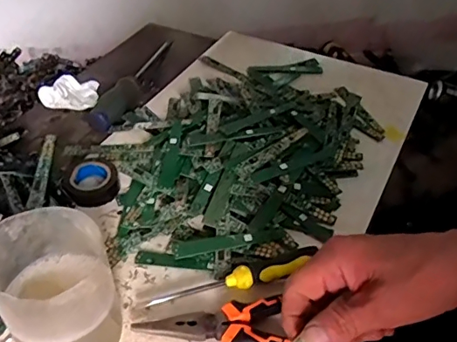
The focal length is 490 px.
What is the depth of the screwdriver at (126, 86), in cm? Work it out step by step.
Opposite edges: (86, 115), (171, 44)
Physical span parallel to the image plane ≈ 14.4 cm
Apparent span = √((171 - 86)² + (115 - 44)²) = 111 px
Depth = focal length × physical span / apparent span = 490 × 14.4 / 111 = 63.6 cm
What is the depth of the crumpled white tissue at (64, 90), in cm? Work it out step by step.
Opposite edges: (37, 92), (98, 96)
Physical span parallel to the image plane ≈ 7.7 cm
Apparent span = √((98 - 37)² + (96 - 92)²) = 61 px
Depth = focal length × physical span / apparent span = 490 × 7.7 / 61 = 61.9 cm
